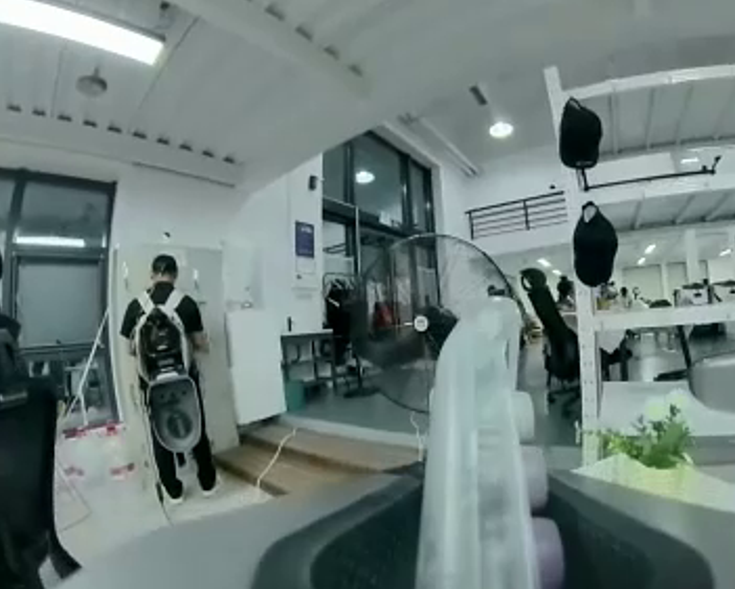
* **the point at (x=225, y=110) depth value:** 8.3 ft
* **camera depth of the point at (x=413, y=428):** 7.1 ft
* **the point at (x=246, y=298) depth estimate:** 11.0 ft
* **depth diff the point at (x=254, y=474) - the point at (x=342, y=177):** -10.0 ft
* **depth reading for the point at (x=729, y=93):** 1.8 ft
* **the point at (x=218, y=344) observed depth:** 9.3 ft
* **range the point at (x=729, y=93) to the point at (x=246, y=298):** 12.6 ft
